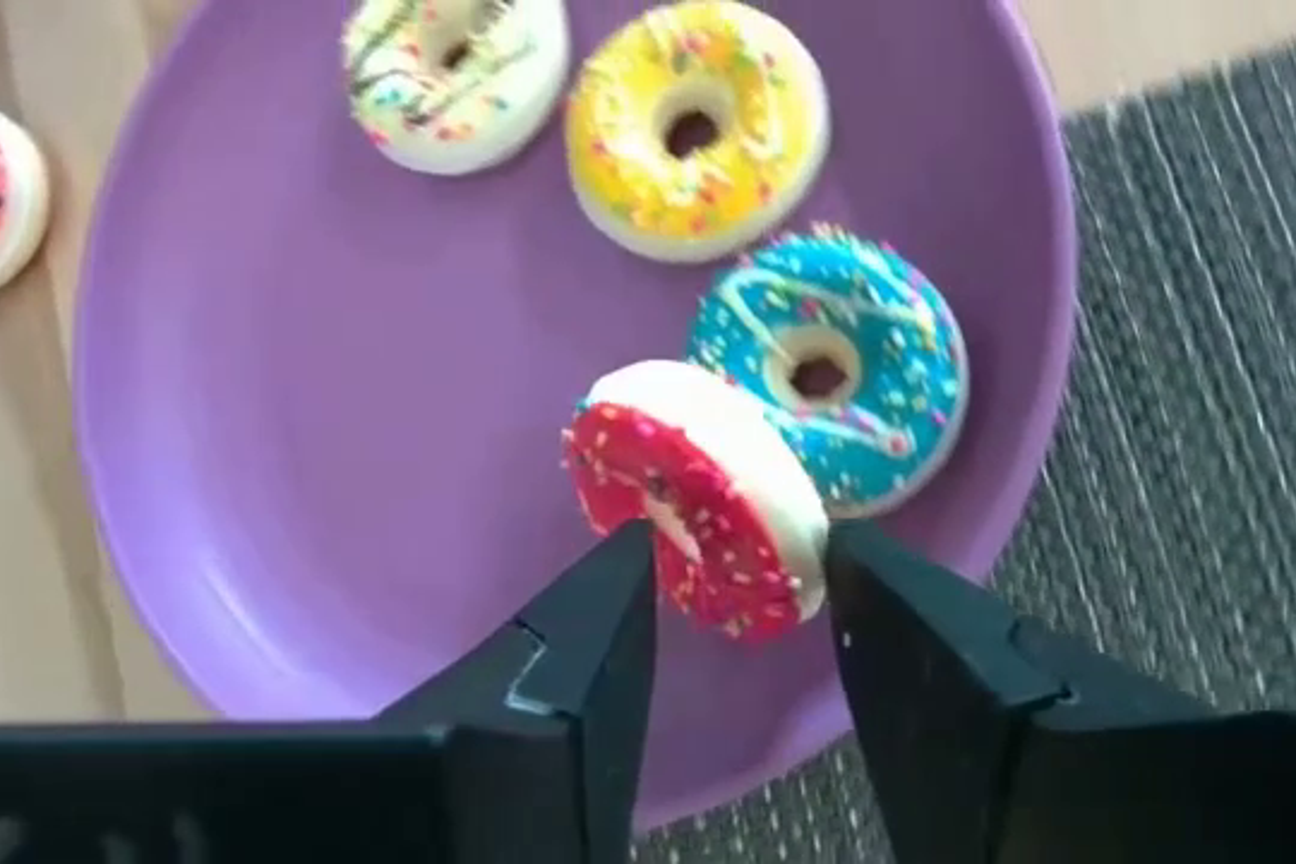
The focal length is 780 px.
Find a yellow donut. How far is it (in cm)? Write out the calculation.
Position in the image: (704, 58)
Opposite edges: (567, 132), (829, 132)
Span in pixels = 829 - 567 = 262 px
Real span ~ 4.9 cm
Depth = focal length * real span / span in pixels = 780 * 4.9 / 262 = 14.6 cm
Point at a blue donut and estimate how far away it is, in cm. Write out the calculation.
Position in the image: (822, 301)
Opposite edges: (751, 255), (940, 463)
Span in pixels = sqrt((940 - 751)**2 + (463 - 255)**2) = 281 px
Real span ~ 4.6 cm
Depth = focal length * real span / span in pixels = 780 * 4.6 / 281 = 12.8 cm
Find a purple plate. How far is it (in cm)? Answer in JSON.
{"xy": [358, 320], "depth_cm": 17.2}
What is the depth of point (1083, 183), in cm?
14.3
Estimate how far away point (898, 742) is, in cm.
8.2
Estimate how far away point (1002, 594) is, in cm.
13.9
